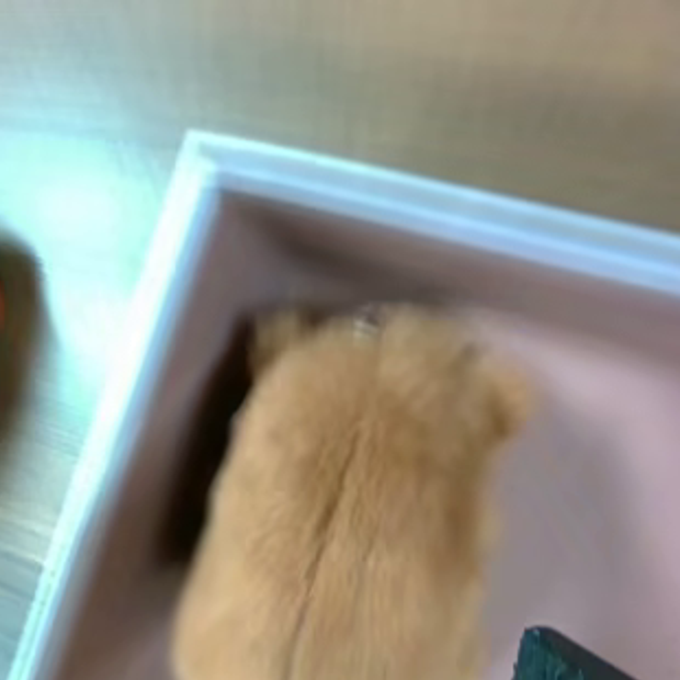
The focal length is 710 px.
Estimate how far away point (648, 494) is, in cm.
20.1
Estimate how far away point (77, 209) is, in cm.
26.8
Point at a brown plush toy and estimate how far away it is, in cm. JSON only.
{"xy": [343, 527], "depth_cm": 14.1}
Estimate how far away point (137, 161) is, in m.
0.263
